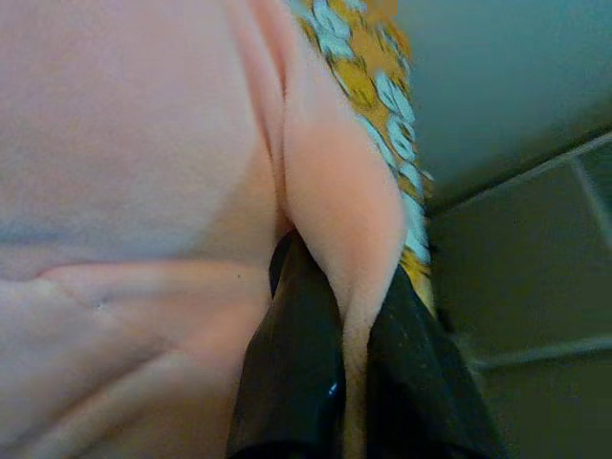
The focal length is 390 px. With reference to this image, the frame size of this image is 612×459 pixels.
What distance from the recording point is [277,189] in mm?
92

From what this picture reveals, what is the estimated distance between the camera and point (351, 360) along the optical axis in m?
0.06

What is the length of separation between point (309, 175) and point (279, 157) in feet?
0.04

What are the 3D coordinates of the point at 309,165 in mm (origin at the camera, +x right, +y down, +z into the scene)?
(1, -13, 83)

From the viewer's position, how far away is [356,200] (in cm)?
7.4

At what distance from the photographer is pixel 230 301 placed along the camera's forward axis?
0.08 m

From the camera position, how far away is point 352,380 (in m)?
0.06

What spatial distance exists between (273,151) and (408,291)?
0.152ft

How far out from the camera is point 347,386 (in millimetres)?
61

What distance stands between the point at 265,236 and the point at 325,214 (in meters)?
0.02

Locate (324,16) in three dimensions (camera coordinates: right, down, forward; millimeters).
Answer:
(41, -457, 841)

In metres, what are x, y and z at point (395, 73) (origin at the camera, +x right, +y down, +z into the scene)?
(0.229, -0.393, 0.991)

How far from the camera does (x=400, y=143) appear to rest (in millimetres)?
852

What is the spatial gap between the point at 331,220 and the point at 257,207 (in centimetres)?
2.2

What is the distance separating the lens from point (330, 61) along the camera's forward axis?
0.77 meters

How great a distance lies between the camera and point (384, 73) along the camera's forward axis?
0.95 metres

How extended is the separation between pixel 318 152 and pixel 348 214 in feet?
0.06
